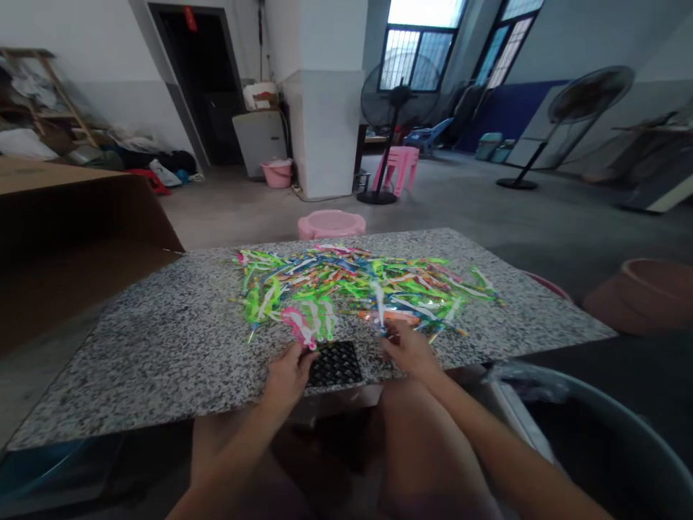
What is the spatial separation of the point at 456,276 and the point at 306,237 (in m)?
0.66

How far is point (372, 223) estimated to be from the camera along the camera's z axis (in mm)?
2109

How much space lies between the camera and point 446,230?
967 millimetres

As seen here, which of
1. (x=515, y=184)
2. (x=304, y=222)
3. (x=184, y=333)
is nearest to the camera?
(x=184, y=333)

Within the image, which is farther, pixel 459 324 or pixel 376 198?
pixel 376 198

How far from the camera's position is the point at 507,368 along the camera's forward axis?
2.076 ft

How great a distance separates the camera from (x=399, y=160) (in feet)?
7.84

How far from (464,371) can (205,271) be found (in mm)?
879

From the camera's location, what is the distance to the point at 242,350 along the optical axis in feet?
1.44

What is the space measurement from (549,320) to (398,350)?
17.65 inches

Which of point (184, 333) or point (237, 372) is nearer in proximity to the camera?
point (237, 372)

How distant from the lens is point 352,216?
1.14 m

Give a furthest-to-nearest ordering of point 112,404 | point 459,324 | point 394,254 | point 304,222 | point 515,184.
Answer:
1. point 515,184
2. point 304,222
3. point 394,254
4. point 459,324
5. point 112,404

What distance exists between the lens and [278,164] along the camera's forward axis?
8.327ft

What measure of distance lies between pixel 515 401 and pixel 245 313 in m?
0.65

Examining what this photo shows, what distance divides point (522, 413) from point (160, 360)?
2.492 ft

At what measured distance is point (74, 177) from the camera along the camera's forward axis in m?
0.45

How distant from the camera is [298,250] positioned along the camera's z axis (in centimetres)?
75.9

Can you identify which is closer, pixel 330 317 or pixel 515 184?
pixel 330 317

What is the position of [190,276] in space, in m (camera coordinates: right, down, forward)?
(-0.457, 0.065, 0.623)

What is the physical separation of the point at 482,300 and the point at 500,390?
26.2 cm

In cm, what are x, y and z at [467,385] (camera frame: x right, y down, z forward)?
(32.5, 45.2, 65.1)

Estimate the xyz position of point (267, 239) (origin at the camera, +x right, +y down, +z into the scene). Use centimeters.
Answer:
(-60.0, -20.3, 166.5)
